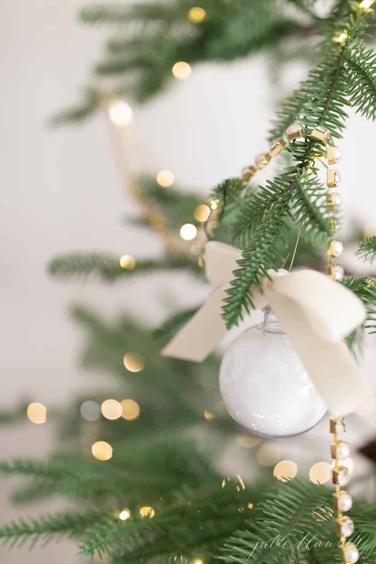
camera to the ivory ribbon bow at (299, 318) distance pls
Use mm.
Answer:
467 millimeters
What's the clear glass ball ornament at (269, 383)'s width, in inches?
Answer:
3.3 inches
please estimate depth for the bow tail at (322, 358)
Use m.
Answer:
0.448 meters
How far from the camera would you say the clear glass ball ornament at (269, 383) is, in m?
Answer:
0.485 meters
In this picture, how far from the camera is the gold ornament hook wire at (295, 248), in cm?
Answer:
49.8 centimeters
